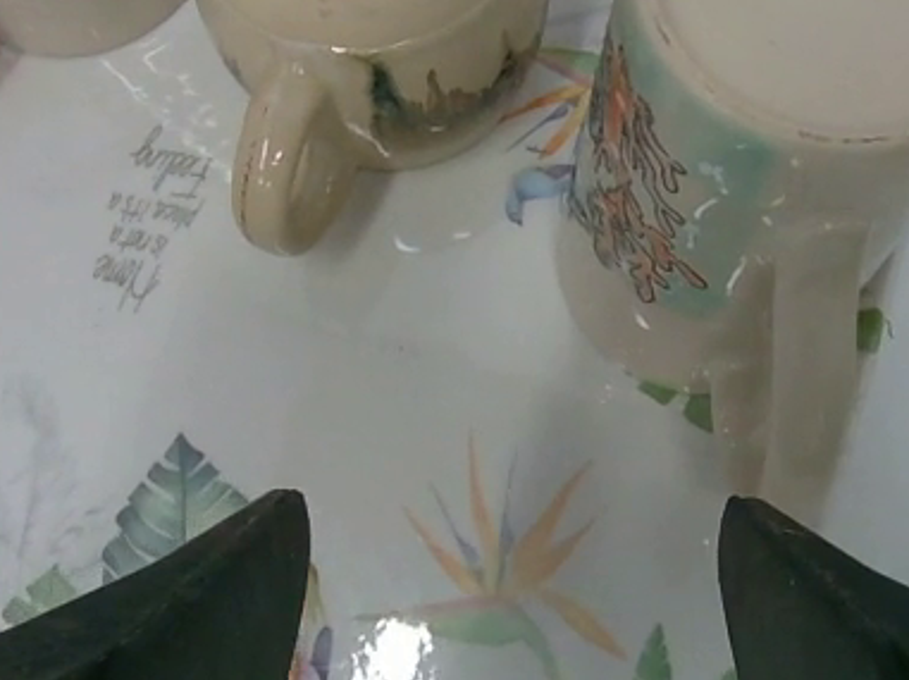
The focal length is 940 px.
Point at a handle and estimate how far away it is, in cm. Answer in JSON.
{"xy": [294, 175], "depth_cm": 24.8}
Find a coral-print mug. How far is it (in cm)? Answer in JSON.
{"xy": [826, 10], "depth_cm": 16.3}
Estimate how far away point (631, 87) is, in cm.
17.9
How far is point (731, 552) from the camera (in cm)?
14.5
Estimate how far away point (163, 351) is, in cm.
29.3
